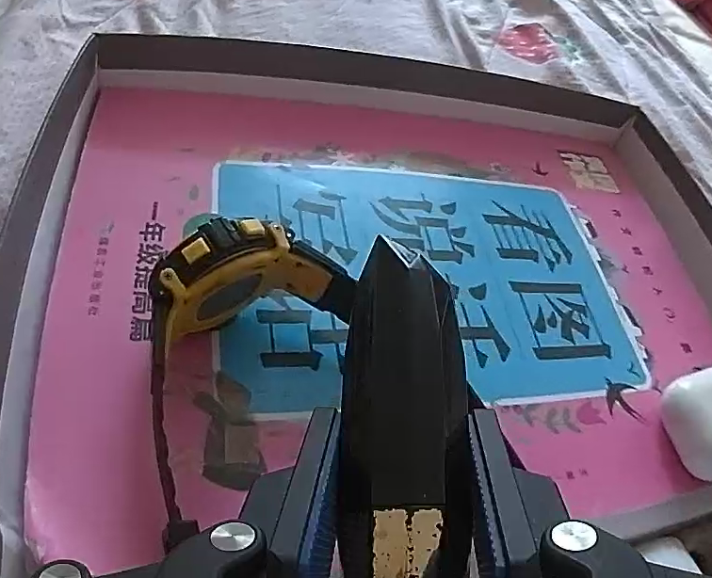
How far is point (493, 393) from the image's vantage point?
0.195m

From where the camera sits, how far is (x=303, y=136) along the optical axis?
0.255 metres

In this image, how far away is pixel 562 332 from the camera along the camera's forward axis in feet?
0.723

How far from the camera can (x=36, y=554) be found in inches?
4.71

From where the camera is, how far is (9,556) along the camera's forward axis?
0.380ft

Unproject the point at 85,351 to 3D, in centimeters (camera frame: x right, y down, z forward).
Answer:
(-8.5, 2.0, 16.7)

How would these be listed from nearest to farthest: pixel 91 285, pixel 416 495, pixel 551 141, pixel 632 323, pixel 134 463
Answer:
pixel 416 495, pixel 134 463, pixel 91 285, pixel 632 323, pixel 551 141

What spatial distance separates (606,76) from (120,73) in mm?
337

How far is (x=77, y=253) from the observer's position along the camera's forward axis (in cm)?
18.8

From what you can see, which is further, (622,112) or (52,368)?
(622,112)

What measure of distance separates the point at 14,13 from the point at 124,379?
9.17 inches

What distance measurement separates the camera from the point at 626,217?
28.0 cm

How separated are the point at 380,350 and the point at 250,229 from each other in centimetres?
6.4

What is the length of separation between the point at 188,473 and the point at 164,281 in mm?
54

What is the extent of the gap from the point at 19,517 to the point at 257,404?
0.080 meters

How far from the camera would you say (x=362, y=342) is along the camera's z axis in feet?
0.386

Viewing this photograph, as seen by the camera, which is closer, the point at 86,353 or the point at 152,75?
the point at 86,353

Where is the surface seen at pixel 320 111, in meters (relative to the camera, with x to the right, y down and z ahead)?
(-0.018, -0.084, 0.268)

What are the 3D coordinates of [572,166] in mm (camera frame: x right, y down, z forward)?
(117, -67, 297)

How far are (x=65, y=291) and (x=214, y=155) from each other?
0.088 metres

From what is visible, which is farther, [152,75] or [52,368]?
[152,75]

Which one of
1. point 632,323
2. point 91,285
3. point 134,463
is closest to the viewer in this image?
point 134,463

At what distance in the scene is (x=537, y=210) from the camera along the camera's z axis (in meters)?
0.265
